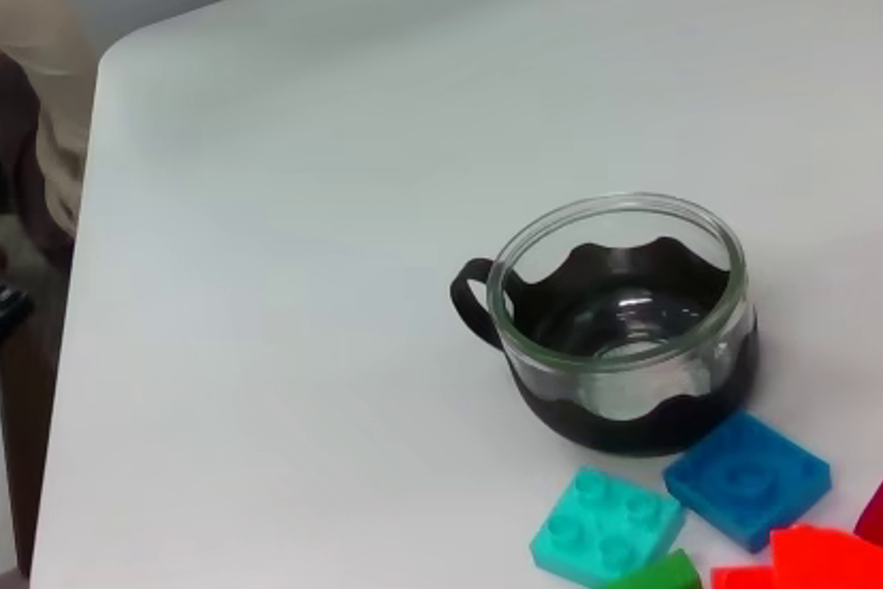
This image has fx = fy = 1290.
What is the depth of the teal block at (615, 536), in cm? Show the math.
True span: about 3.1 cm
Endpoints: (553, 512), (661, 554)
Span in the image = sqrt((661 - 553)^2 + (554 - 512)^2) = 116 px
Distance = focal length * true span / span in the image = 1290 * 3.1 / 116 = 34.5 cm
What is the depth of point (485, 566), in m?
0.373
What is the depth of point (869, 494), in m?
0.350
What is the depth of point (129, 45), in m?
0.729
